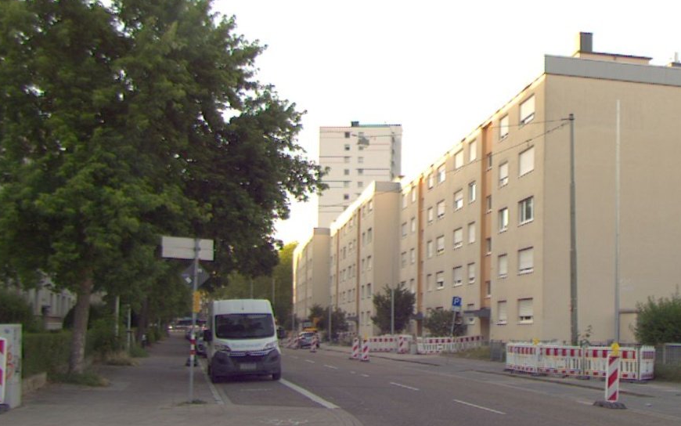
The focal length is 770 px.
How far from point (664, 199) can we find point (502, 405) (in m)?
30.5

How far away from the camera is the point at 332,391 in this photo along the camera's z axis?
1765cm

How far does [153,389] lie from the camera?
18.8 meters

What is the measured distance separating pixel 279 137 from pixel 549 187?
24.2 metres

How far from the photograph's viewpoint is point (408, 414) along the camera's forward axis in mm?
13395

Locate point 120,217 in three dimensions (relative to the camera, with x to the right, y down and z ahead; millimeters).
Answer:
(-4697, 128, 17152)

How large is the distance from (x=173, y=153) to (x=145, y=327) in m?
39.7

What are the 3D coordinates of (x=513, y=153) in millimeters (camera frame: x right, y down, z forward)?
(10241, -3390, 45524)

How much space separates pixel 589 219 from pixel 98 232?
99.9ft

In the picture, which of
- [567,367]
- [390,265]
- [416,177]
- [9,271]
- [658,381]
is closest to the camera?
[9,271]

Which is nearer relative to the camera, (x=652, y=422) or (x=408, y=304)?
(x=652, y=422)

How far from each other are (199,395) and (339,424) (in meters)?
6.20

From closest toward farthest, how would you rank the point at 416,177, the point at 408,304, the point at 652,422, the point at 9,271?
the point at 652,422, the point at 9,271, the point at 408,304, the point at 416,177

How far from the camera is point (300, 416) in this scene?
1249cm

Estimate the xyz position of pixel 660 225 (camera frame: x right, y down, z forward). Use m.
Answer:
(17.88, 0.59, 41.90)

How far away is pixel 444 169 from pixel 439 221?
4006 millimetres

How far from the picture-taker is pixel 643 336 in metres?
28.0

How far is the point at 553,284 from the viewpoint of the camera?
133ft

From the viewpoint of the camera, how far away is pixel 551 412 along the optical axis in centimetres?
1474

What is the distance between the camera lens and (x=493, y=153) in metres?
49.1

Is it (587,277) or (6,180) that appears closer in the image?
(6,180)

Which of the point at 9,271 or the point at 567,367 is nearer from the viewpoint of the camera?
the point at 9,271

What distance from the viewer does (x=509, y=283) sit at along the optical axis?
4494 centimetres
